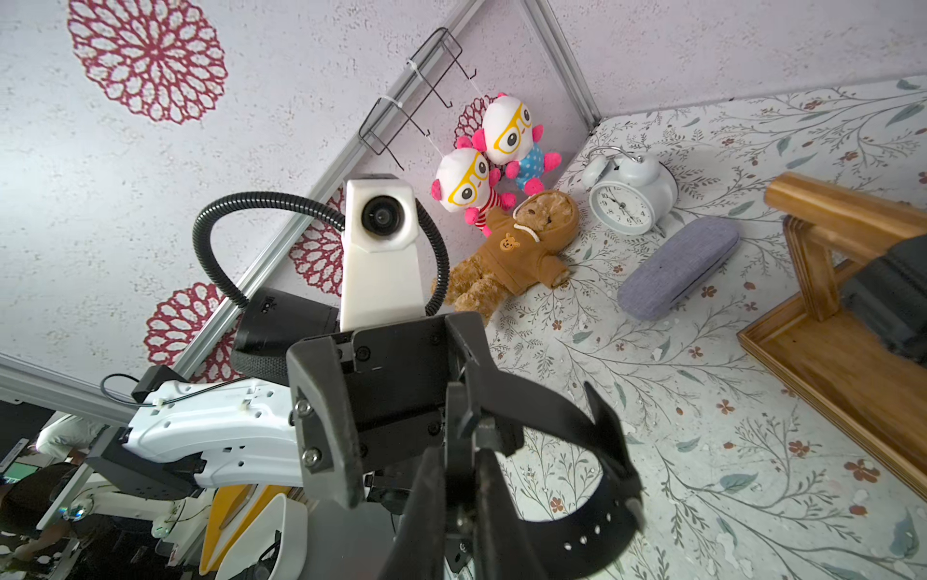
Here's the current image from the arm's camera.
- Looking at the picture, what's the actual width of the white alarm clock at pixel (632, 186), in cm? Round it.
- 13cm
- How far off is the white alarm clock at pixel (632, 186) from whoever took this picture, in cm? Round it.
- 44cm
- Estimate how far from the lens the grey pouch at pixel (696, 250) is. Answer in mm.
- 405mm
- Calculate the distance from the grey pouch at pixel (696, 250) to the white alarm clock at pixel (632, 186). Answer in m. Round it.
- 0.11m
